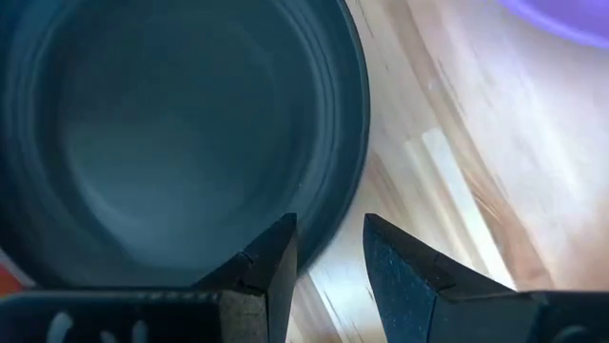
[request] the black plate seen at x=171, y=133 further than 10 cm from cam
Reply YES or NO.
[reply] YES.
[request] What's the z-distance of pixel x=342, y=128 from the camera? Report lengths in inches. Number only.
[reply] 5.9
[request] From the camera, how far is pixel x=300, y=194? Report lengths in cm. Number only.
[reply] 15.5
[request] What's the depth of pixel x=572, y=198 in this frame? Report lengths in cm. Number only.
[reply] 14.1
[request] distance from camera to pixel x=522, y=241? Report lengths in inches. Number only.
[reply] 5.7
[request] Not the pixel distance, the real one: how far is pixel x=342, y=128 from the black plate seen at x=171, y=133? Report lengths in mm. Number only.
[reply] 88
